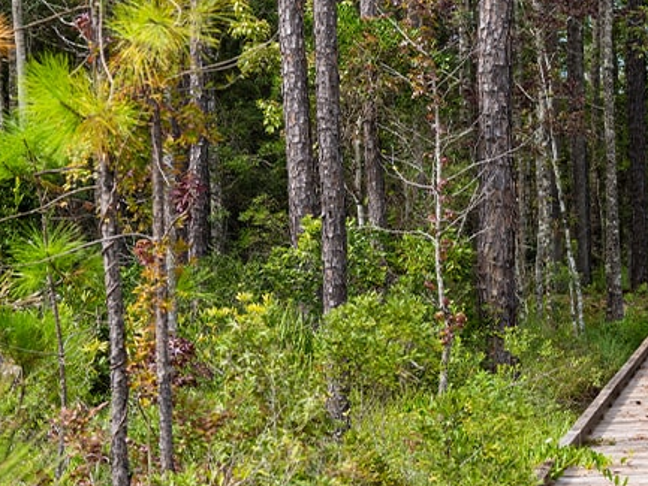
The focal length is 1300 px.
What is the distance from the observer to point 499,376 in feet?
31.9

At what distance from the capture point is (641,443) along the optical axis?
1053cm

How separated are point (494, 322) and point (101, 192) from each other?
8203 mm

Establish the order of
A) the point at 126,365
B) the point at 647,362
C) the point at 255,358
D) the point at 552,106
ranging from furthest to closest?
the point at 552,106 > the point at 647,362 > the point at 255,358 > the point at 126,365

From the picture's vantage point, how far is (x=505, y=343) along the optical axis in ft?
42.1

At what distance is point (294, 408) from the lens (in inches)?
265

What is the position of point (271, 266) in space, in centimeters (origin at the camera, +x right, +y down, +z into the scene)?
(-59, 27, 1458)

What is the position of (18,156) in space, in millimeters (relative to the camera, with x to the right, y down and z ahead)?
(-1524, -434, 6484)

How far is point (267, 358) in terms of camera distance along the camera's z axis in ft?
24.8

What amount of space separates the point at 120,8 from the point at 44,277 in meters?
1.85

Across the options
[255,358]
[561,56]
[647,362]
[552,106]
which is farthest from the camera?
[561,56]

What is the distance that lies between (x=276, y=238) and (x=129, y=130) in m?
23.8

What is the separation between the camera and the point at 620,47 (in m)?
34.6

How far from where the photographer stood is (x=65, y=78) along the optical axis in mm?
5400

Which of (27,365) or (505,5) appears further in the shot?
(505,5)

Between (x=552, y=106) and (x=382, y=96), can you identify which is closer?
(x=382, y=96)

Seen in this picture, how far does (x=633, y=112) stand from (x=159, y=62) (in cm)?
2530

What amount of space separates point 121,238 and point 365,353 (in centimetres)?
401

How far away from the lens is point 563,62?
109ft

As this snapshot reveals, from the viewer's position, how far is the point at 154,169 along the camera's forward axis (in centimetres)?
569

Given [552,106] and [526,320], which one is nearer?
[526,320]

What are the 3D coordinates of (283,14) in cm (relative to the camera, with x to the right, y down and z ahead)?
(-42, -238, 1343)

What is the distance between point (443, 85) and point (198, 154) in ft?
13.8
